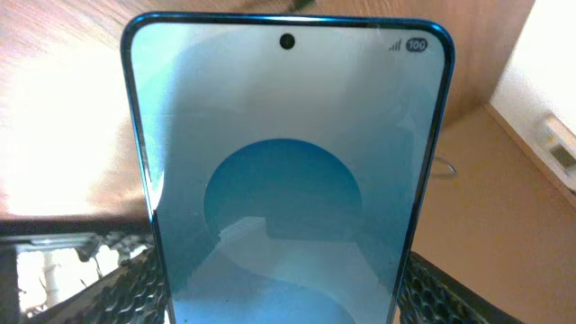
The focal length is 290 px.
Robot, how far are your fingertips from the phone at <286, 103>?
0.054 m

